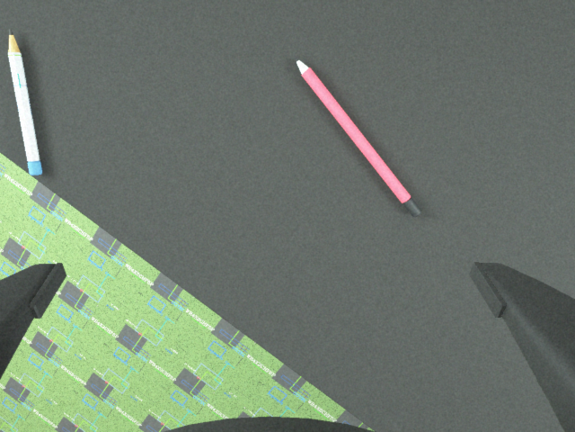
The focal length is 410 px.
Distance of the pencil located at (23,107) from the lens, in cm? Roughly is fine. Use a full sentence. The camera sees the pencil located at (23,107) at a depth of 31 cm.
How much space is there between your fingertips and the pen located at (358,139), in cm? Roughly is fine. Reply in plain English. Distance from the fingertips to the pen located at (358,139): 20 cm.
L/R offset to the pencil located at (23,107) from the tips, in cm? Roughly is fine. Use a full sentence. The left/right gap between the gripper fingers and the pencil located at (23,107) measures 18 cm to the left.
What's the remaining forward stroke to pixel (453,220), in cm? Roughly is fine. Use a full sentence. The approach depth from the fingertips to pixel (453,220) is about 16 cm.
